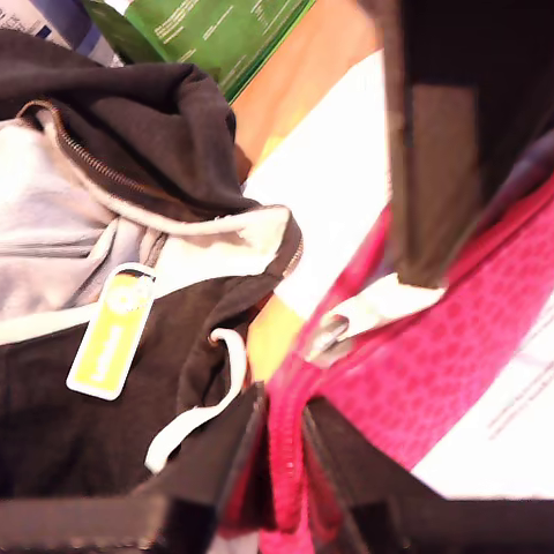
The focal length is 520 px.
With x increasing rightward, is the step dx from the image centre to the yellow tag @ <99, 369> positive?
no
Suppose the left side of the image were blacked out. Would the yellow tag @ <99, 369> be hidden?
yes
